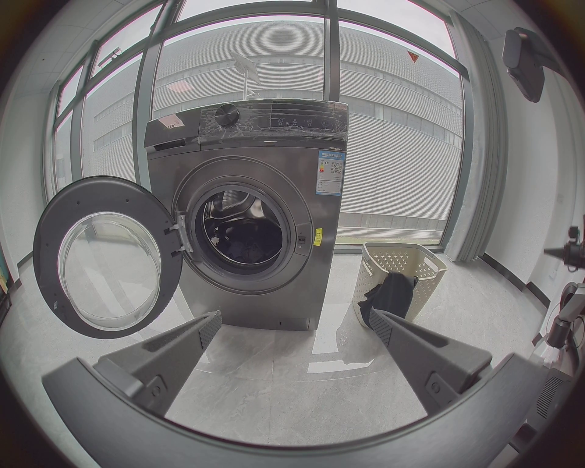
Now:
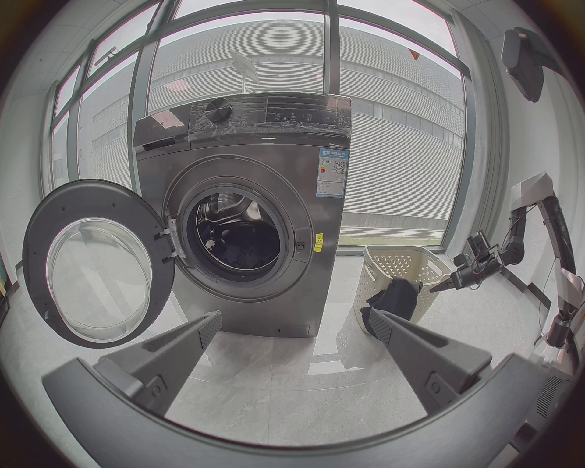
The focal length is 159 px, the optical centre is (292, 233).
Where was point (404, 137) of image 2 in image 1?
[402, 138]
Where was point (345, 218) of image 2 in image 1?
[345, 218]
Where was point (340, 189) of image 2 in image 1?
[338, 188]
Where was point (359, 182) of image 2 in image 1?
[360, 181]
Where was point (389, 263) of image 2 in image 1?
[387, 259]
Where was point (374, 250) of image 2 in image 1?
[372, 247]
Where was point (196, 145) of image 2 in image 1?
[205, 147]
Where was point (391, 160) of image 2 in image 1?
[389, 161]
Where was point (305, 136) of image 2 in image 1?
[305, 139]
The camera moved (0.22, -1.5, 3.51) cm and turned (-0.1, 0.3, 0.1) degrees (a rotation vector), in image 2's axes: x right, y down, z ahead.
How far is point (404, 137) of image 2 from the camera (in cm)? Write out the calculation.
In image 1: (402, 138)
Lens distortion: too large to triangulate
Depth ≈ 92.9 cm
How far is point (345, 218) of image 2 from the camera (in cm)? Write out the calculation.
In image 1: (345, 218)
Lens distortion: small
Without the rotation = (345, 218) rotated by (0.1, -0.3, -0.1) degrees = (344, 218)
Disparity in x = 344 - 345 = -1 px, too small to triangulate
Depth ≈ 120.7 cm
